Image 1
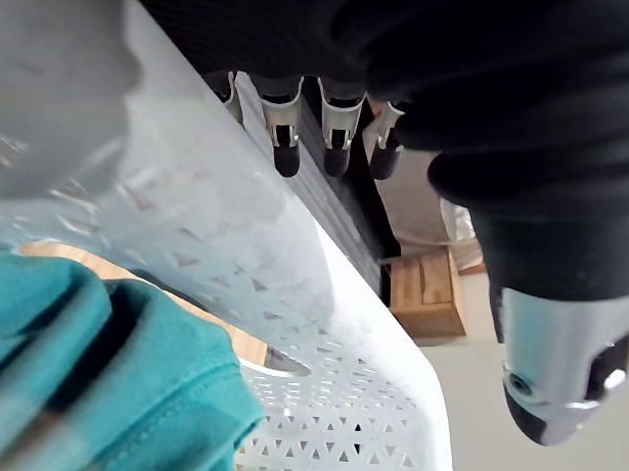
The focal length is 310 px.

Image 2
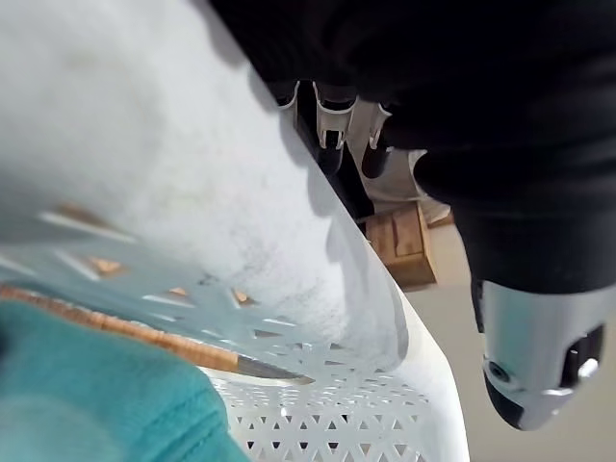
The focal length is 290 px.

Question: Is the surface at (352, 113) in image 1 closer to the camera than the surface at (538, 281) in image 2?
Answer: no

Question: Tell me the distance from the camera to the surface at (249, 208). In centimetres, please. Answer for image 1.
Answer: 7.6

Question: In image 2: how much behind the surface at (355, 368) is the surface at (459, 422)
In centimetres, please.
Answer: 4.1

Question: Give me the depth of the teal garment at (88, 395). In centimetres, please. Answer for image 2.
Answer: 6.1

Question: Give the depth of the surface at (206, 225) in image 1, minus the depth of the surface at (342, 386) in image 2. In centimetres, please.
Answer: -7.8

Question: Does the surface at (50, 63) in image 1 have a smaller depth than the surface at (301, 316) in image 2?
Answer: yes

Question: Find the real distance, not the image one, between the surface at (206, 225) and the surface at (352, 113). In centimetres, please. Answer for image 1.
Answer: 11.5

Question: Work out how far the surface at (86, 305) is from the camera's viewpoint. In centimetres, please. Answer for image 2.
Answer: 6.4

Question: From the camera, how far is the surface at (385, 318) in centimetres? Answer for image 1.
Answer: 12.9

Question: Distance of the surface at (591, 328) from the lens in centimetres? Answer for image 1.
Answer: 6.5

